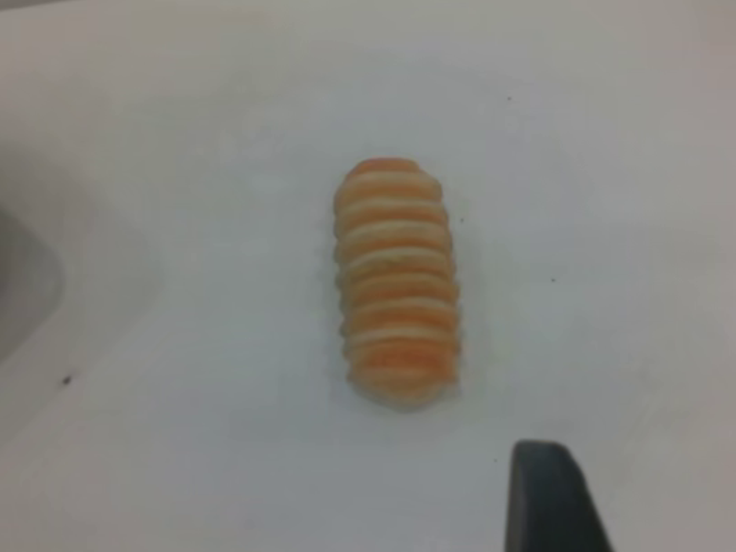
**how about the surface at column 282, row 58, is it farther than 1 metre from the camera
True or false?**
False

**In this picture, how far from the camera is the surface at column 122, row 230 (m)?**
0.519 metres

**Measured from the camera, is the surface at column 494, row 541 farther than the surface at column 190, row 69? True or false?**
False

